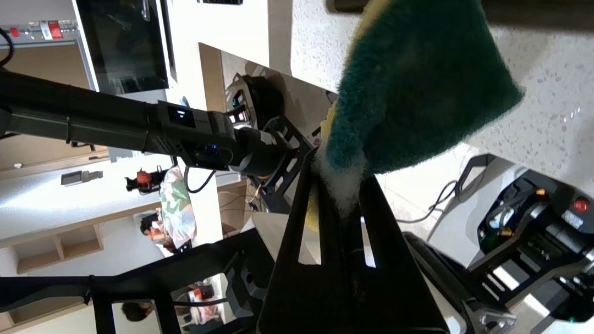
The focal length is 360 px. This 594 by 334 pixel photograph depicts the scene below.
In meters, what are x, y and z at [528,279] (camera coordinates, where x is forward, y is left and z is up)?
(0.809, -0.542, -0.265)

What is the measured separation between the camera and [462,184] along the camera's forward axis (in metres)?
1.064

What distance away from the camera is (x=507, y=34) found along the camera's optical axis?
26.4 cm

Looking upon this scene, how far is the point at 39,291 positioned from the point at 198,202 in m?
1.488

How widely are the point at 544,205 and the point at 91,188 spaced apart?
3370 millimetres

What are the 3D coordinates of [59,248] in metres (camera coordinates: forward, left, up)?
(4.722, 3.177, -1.095)

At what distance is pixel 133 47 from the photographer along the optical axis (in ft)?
4.251

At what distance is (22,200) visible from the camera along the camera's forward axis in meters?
2.894

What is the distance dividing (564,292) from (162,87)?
151.1cm

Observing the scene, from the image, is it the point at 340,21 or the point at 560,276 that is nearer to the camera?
the point at 340,21

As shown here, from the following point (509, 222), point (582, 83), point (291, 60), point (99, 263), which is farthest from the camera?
point (99, 263)

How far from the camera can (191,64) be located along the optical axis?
1251 mm

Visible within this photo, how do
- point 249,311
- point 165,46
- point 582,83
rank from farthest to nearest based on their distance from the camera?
point 165,46, point 249,311, point 582,83

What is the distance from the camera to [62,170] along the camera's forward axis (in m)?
3.128

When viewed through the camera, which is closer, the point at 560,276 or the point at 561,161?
the point at 561,161

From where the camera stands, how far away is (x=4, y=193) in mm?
2868

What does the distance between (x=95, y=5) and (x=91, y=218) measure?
249.2cm

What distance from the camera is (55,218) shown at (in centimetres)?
300.0

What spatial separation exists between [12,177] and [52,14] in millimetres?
2303

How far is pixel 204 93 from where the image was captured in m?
1.232

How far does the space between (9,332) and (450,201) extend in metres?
3.733

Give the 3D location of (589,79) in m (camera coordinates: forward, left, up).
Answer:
(0.225, -0.190, 0.057)

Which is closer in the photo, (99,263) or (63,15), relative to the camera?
(63,15)
